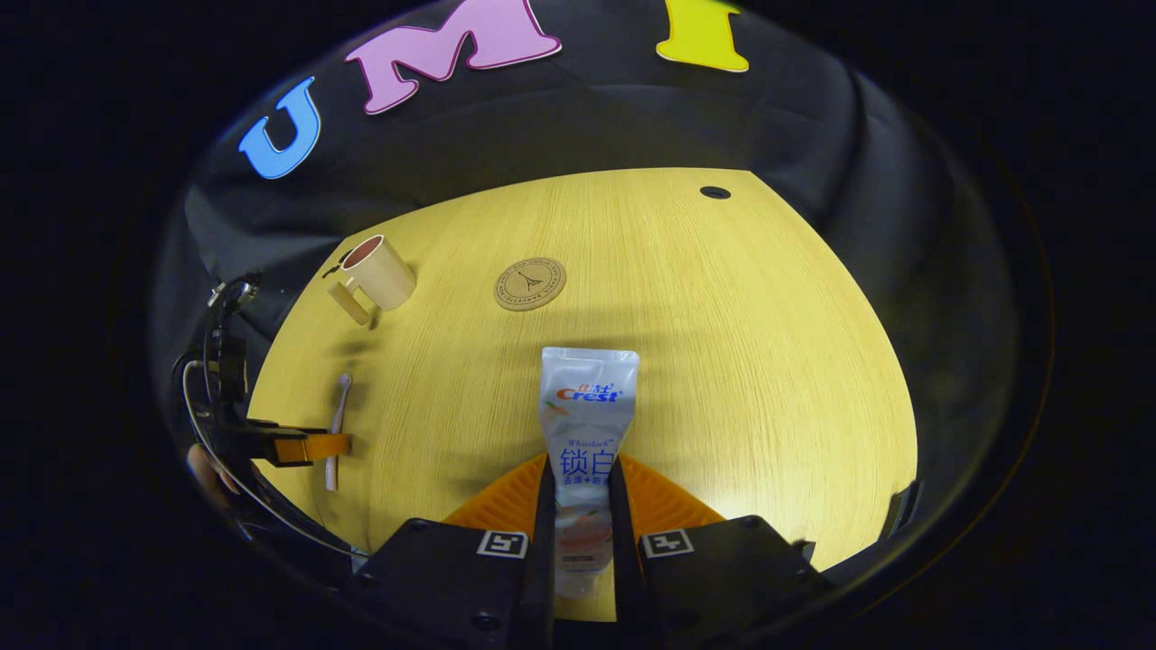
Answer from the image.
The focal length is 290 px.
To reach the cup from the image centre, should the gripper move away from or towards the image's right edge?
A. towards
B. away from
B
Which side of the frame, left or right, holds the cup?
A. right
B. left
B
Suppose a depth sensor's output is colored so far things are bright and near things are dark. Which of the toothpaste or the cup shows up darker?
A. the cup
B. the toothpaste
B
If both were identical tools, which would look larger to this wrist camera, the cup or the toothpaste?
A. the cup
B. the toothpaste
B
